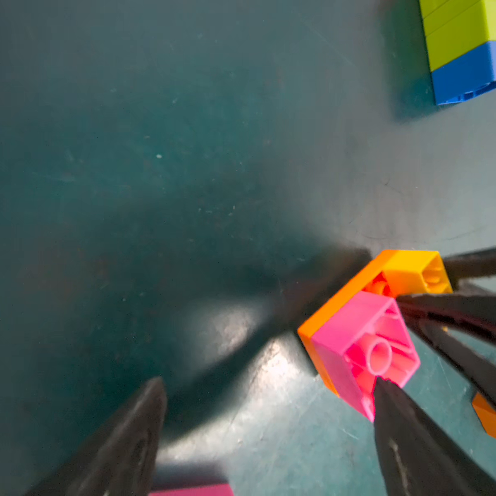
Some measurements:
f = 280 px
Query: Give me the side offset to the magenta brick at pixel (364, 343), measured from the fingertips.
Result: 35 mm to the right.
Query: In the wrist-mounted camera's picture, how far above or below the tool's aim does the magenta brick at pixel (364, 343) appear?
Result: 9 mm up.
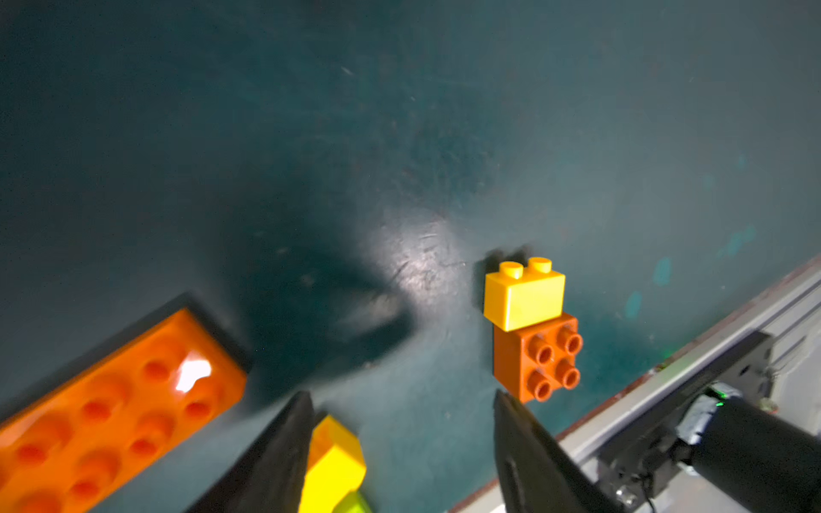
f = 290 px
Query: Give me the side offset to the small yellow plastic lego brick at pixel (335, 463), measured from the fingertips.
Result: 26 mm to the left.
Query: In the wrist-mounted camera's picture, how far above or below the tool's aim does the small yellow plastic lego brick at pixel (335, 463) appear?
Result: 22 mm down.
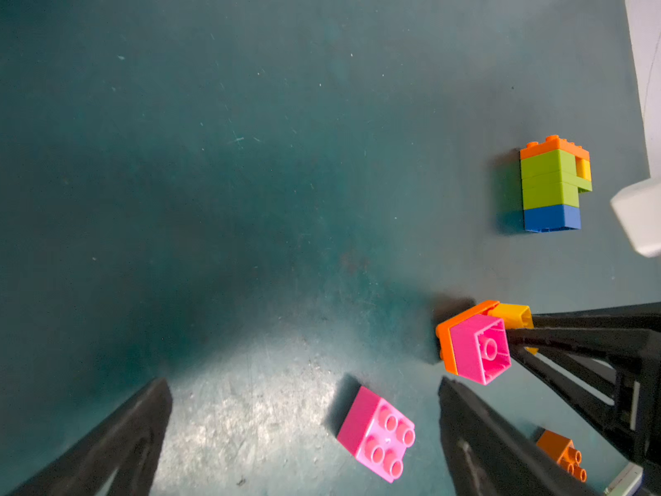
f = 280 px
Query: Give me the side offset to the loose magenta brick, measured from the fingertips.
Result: 37 mm to the right.
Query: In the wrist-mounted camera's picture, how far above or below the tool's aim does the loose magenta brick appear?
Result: 65 mm down.
